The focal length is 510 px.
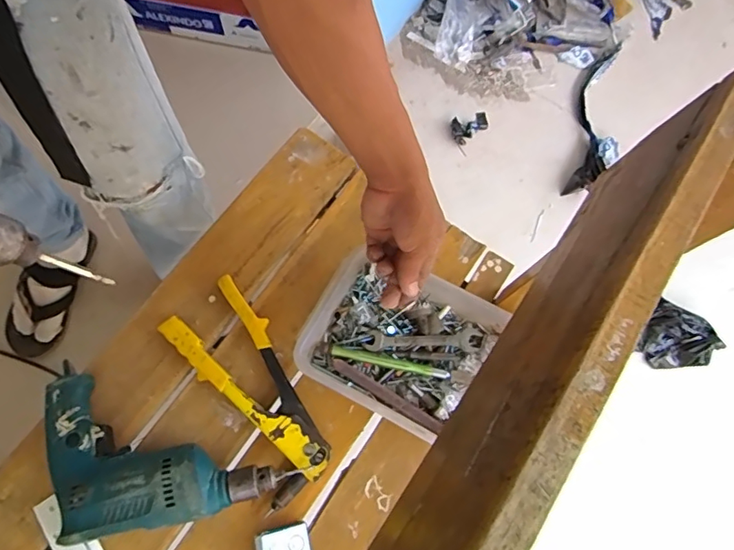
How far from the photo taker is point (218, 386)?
56.3 cm

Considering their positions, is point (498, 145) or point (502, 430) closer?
point (502, 430)

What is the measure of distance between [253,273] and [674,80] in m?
1.218

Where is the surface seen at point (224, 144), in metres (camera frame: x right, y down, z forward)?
(-0.335, -0.308, 1.192)

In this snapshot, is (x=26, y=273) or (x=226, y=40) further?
(x=226, y=40)

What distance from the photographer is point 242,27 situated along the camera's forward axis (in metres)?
1.131

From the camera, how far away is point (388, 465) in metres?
0.563

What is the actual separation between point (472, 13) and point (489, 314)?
95.1 cm

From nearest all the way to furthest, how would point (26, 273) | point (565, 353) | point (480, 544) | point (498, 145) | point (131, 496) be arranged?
point (480, 544) → point (565, 353) → point (131, 496) → point (26, 273) → point (498, 145)

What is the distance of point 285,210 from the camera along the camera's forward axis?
0.654 m

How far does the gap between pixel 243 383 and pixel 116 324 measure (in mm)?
629

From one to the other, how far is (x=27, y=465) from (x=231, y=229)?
34.1 cm

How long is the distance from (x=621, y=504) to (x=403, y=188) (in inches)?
48.24

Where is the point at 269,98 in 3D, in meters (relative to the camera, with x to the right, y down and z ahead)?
(-0.233, -0.422, 1.207)

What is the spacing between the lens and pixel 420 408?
56.9 cm

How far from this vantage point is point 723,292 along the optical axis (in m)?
1.202

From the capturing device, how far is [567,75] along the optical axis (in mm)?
1255

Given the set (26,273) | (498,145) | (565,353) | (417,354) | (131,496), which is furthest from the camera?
(498,145)

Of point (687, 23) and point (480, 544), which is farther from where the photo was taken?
point (687, 23)

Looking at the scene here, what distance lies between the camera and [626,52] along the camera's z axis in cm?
132.8

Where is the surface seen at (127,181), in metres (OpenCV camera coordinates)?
(-0.278, -0.109, 0.588)

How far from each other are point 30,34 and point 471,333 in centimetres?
50.6

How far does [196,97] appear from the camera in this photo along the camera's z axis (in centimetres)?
117.5
